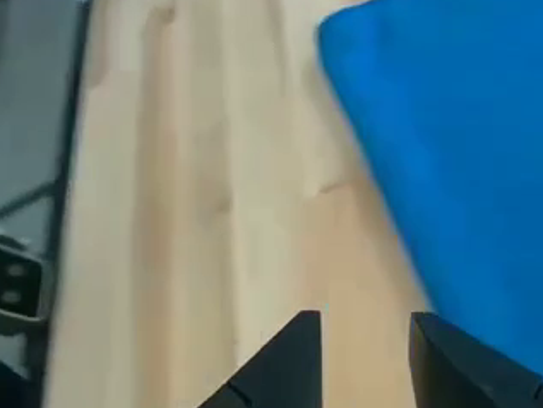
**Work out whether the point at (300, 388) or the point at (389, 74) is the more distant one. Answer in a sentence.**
Of the pair the point at (300, 388) and the point at (389, 74), the one farther out is the point at (389, 74).

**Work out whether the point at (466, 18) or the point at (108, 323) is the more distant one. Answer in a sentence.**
Of the pair the point at (466, 18) and the point at (108, 323), the one farther out is the point at (108, 323).

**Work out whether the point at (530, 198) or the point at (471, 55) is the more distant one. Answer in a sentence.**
Of the pair the point at (530, 198) and the point at (471, 55), the one farther out is the point at (471, 55).

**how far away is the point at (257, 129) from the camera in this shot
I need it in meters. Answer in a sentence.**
Measured from the camera, the point at (257, 129) is 0.348 m away.

